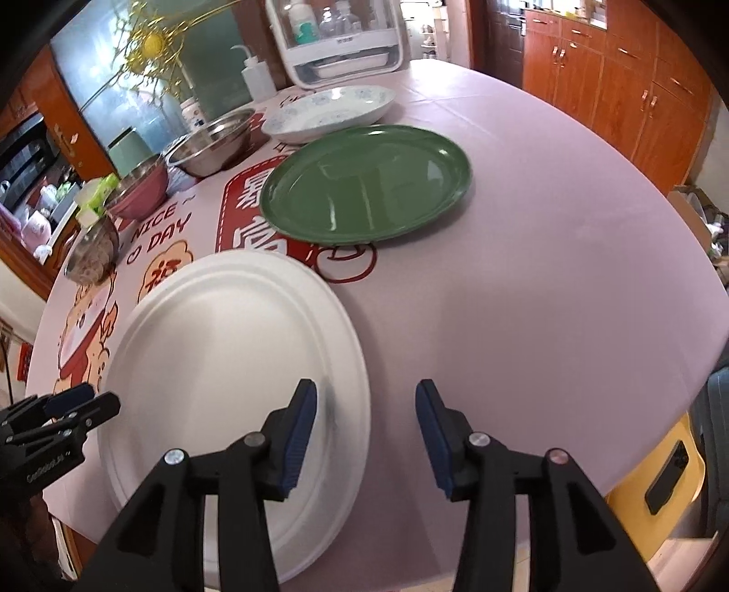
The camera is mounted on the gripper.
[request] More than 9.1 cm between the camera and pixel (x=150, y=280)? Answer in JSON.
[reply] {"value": true}
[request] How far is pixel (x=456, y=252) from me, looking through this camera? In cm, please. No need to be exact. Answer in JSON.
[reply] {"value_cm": 17}
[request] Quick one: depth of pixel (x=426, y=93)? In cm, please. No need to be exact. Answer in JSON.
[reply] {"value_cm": 34}
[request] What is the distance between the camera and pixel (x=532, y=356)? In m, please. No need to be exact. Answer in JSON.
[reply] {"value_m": 0.13}
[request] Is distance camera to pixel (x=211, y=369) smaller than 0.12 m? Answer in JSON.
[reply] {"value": false}
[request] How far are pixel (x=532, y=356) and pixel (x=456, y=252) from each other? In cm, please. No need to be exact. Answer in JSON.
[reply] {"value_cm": 8}
